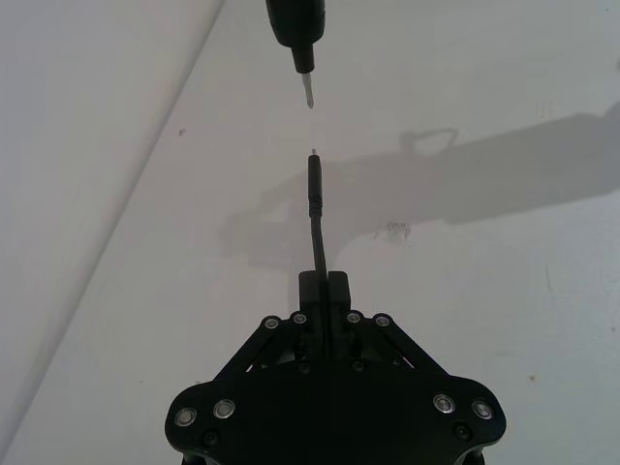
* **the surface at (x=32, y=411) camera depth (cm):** 31.8
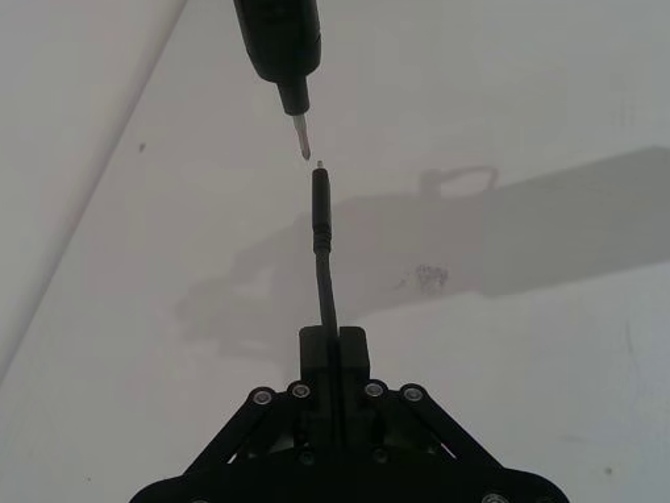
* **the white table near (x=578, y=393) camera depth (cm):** 23.1
